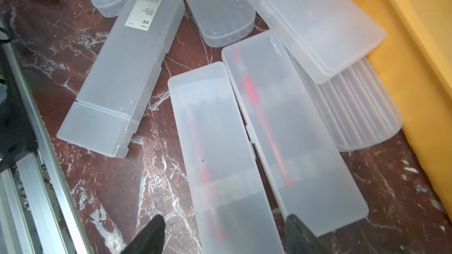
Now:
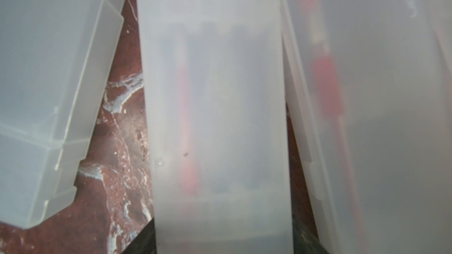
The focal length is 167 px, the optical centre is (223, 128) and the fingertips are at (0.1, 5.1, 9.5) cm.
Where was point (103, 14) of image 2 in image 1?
[154, 66]
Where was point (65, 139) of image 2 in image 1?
[131, 117]
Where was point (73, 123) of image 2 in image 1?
[135, 111]
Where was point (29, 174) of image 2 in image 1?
[114, 130]
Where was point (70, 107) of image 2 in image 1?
[136, 102]
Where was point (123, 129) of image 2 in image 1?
[156, 118]
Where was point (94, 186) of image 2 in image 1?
[137, 148]
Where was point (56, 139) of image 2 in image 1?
[128, 115]
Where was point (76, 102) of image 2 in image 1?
[139, 101]
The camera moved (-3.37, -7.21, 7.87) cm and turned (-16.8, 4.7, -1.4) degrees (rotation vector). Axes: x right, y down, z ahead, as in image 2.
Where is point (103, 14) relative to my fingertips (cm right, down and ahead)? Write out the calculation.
Match in image 1: (154, 66)
Lens distortion: small, but non-square pixels can throw off triangulation
Estimated depth ≈ 8.6 cm
Right of the camera ≈ -6.3 cm
Down from the camera ≈ -5.5 cm
Offset = (right, down, depth) − fingertips = (-6.3, -5.5, 8.6) − (0.1, 5.1, 9.5) = (-6.4, -10.6, -0.9) cm
Between the fingers? no
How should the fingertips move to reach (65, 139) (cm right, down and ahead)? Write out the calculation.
Match in image 1: (131, 117)
Lens distortion: small
Corrected for the turn = (131, 117) rotated by (16.8, -4.7, 1.4) degrees = (106, 60)
Disparity in y = 60 − 139 = -79 px
Pixels from centre = 60 − 128 = -68 px
Depth = (focal length × move down − pixels from centre × move ahead) ÷ disparity = (167 × (-7.21) − (-68) × 7.87) ÷ (-79) = (-1204.07 − (-535.16)) ÷ (-79) = -668.91 ÷ (-79) = 8.5 cm
Right of the camera = (x − centre x) × depth ÷ focal length = (65 − 223) × 8.5 ÷ 167 = -8.0 cm
Down from the camera = (y − centre y) × depth ÷ focal length = (139 − 128) × 8.5 ÷ 167 = 0.6 cm
Offset = (right, down, depth) − fingertips = (-8.0, 0.6, 8.5) − (0.1, 5.1, 9.5) = (-8.1, -4.5, -1.0) cm
Between the fingers? no
